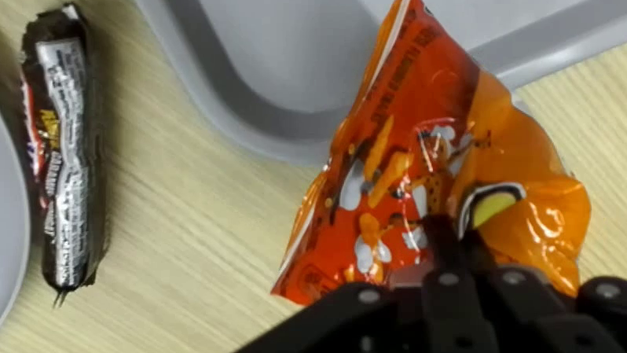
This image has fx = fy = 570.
Width-wise, the dark-wrapped candy bar at pixel (64, 152) comes in at 33 millimetres.
The real-world length of the dark-wrapped candy bar at pixel (64, 152) comes to approximately 125 millimetres.
